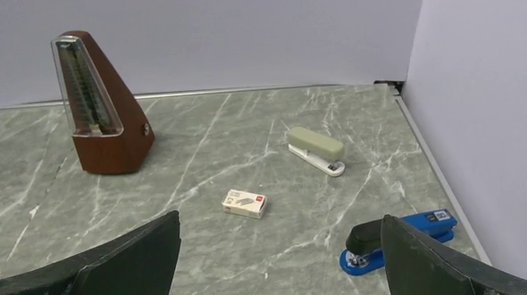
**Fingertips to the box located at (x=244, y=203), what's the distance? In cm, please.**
I estimate 34.3 cm.

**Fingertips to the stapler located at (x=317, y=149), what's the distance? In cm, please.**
I estimate 39.2 cm.

